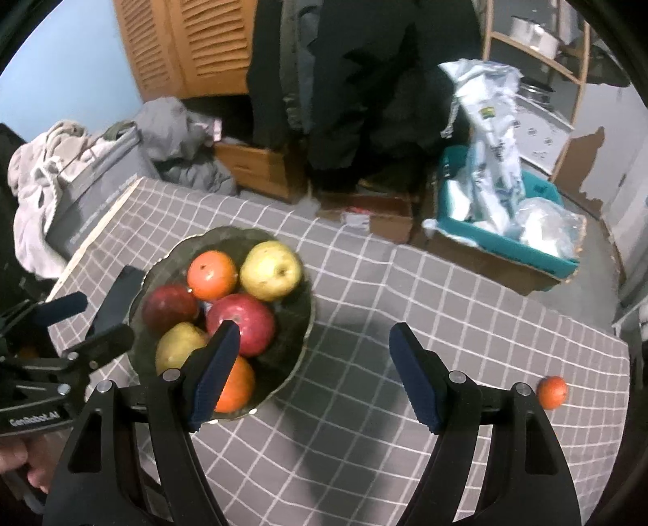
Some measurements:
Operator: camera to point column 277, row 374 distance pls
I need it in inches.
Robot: Roughly 9.6 in.
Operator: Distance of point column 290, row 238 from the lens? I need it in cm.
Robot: Somewhere near 34.1 cm.
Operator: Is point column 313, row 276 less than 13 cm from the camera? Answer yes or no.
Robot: No
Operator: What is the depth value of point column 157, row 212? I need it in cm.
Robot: The depth is 40.0 cm.
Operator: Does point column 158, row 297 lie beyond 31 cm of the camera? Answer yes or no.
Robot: No
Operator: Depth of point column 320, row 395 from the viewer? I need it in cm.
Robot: 22.3 cm from the camera.
